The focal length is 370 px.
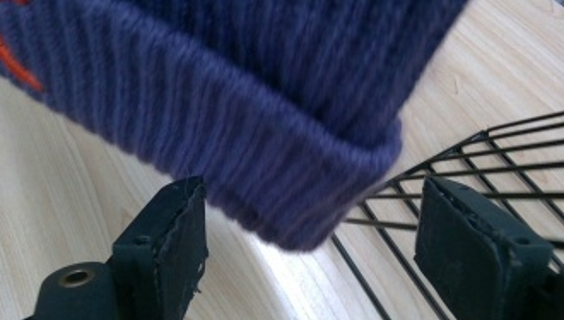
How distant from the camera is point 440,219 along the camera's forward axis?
9.4 centimetres

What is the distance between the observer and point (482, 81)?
0.331 metres

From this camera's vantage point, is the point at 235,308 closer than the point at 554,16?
Yes

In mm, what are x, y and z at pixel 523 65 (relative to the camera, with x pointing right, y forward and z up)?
(222, 344, 86)

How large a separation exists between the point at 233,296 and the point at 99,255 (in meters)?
0.090

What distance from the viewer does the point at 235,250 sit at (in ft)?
0.791

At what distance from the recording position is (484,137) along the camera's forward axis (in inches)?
11.63

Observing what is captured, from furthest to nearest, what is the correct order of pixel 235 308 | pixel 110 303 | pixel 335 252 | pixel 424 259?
pixel 335 252 → pixel 235 308 → pixel 424 259 → pixel 110 303

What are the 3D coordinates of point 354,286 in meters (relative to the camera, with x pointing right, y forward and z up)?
(0.046, 0.233, -0.081)

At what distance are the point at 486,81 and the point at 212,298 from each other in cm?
29.2

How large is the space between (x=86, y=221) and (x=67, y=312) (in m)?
0.213

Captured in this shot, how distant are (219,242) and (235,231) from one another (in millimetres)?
12

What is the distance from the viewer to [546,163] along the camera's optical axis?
259mm

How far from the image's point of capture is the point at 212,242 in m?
0.243

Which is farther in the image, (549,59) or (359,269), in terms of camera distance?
(549,59)

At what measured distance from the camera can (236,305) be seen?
0.223 m

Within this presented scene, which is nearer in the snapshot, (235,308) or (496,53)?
(235,308)

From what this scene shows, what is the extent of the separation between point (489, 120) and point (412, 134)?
7.0 centimetres

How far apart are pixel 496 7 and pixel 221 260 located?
0.369 meters

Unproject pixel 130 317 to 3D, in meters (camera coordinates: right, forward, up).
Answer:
(-0.029, 0.069, -0.030)

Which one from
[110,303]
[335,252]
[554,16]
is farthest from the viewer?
[554,16]

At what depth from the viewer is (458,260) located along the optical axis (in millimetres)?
85

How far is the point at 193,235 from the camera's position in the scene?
91 mm
